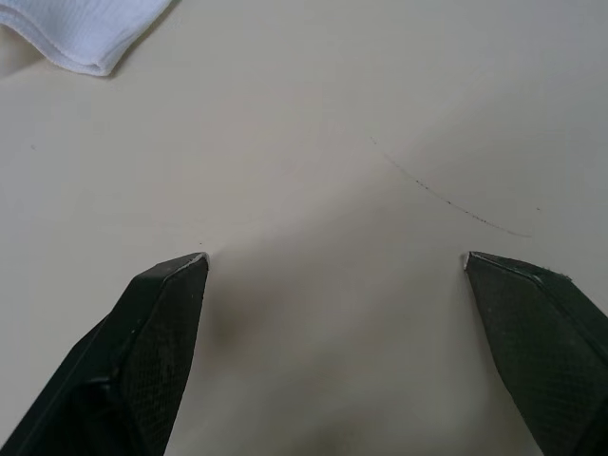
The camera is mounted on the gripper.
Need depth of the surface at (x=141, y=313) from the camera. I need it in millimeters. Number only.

65

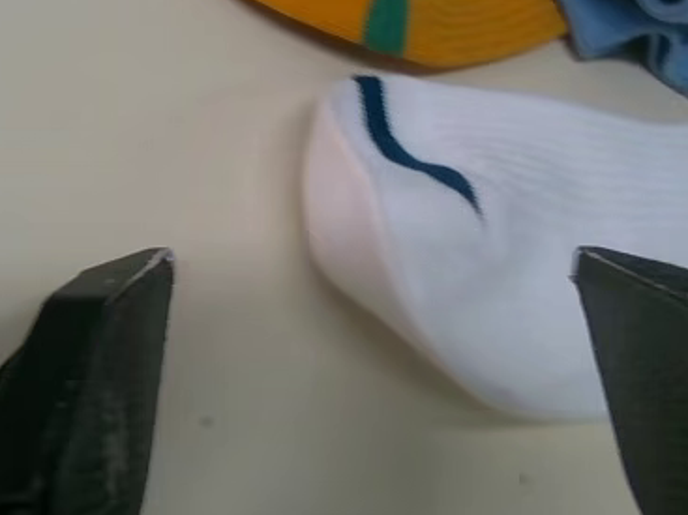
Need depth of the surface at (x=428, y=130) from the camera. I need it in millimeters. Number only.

151

